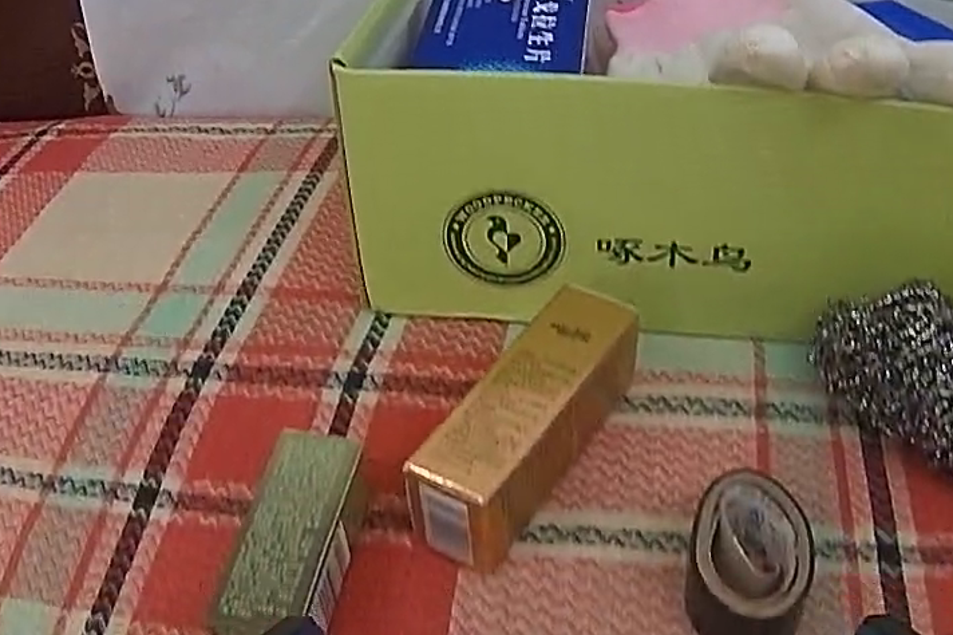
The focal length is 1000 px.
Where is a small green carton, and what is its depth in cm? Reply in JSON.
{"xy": [288, 547], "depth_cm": 22.7}
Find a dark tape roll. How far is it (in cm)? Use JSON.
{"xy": [750, 563], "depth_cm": 23.3}
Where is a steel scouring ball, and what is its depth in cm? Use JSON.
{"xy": [930, 382], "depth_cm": 26.2}
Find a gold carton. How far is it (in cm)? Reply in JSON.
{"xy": [525, 426], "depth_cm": 24.7}
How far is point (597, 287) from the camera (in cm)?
30.5
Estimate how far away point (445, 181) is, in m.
0.281
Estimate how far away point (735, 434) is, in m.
0.286
